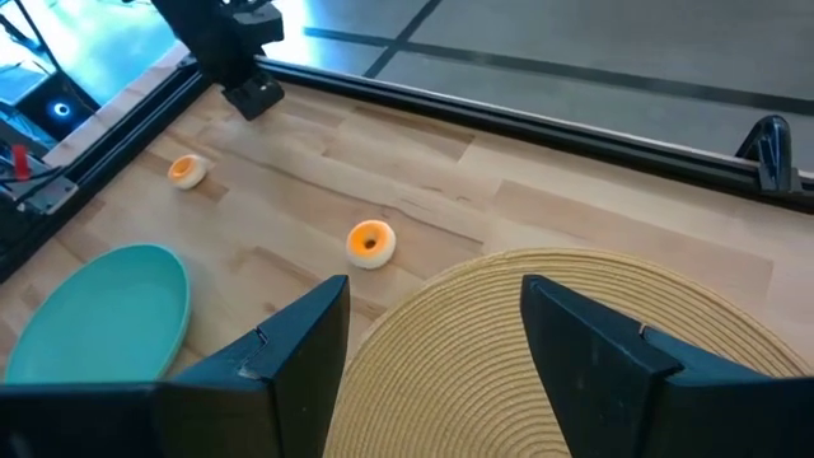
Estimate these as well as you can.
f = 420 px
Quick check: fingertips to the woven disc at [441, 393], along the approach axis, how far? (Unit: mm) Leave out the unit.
155

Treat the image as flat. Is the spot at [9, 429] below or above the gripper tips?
below

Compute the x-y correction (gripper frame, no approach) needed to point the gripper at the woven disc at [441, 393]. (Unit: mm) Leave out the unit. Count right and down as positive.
[17, 175]

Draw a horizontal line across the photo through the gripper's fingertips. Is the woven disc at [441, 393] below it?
yes

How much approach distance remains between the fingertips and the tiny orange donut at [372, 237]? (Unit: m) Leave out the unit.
0.270

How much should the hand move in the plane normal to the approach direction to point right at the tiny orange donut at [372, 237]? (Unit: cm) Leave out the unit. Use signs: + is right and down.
[-4.3, 9.2]

